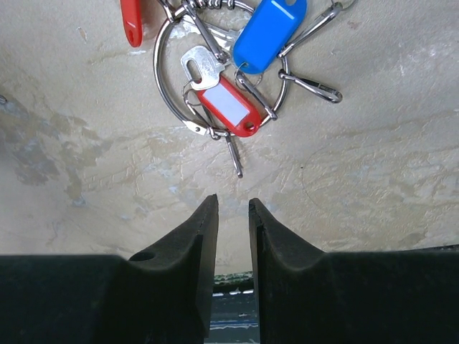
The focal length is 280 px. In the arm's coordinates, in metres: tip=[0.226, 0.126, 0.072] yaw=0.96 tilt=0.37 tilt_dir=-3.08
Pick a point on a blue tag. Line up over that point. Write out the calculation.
Blue tag: pixel (275, 21)
Where the gripper would land: (254, 147)
Gap right in the image ≈ 0.010 m
Gap up in the image ≈ 0.082 m
Image right, in the arm's axes = (cos(yaw), sin(yaw)) = (cos(0.96), sin(0.96)) = (0.574, 0.819)
Image up, in the arm's axes = (-sin(yaw), cos(yaw)) = (-0.819, 0.574)
Move = gap right × image right + gap up × image up = 0.010 × (0.574, 0.819) + 0.082 × (-0.819, 0.574) = (-0.061, 0.055) m
Goal = tip + move = (0.226, 0.126) + (-0.061, 0.055) = (0.165, 0.181) m
Distance to move = √((-0.061)² + 0.055²) = 0.082 m
Already lined up (within 0.02 m)? 0.082 ≥ 0.02, so no
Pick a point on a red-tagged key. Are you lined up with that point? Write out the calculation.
Red-tagged key: pixel (224, 99)
Where the gripper would land: (254, 147)
Gap right in the image ≈ -0.019 m
Gap up in the image ≈ 0.036 m
Image right, in the arm's axes = (cos(yaw), sin(yaw)) = (cos(0.96), sin(0.96)) = (0.574, 0.819)
Image up, in the arm's axes = (-sin(yaw), cos(yaw)) = (-0.819, 0.574)
Move = gap right × image right + gap up × image up = -0.019 × (0.574, 0.819) + 0.036 × (-0.819, 0.574) = (-0.040, 0.005) m
Goal = tip + move = (0.226, 0.126) + (-0.040, 0.005) = (0.186, 0.131) m
Distance to move = √((-0.040)² + 0.005²) = 0.040 m
Lined up (within 0.02 m)? 0.040 ≥ 0.02, so no
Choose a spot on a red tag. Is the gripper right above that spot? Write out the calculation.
Red tag: pixel (131, 35)
Where the gripper would land: (254, 147)
Gap right in the image ≈ -0.072 m
Gap up in the image ≈ 0.074 m
Image right, in the arm's axes = (cos(yaw), sin(yaw)) = (cos(0.96), sin(0.96)) = (0.574, 0.819)
Image up, in the arm's axes = (-sin(yaw), cos(yaw)) = (-0.819, 0.574)
Move = gap right × image right + gap up × image up = -0.072 × (0.574, 0.819) + 0.074 × (-0.819, 0.574) = (-0.102, -0.016) m
Goal = tip + move = (0.226, 0.126) + (-0.102, -0.016) = (0.124, 0.110) m
Distance to move = √((-0.102)² + (-0.016)²) = 0.103 m
Lined up (within 0.02 m)? 0.103 ≥ 0.02, so no
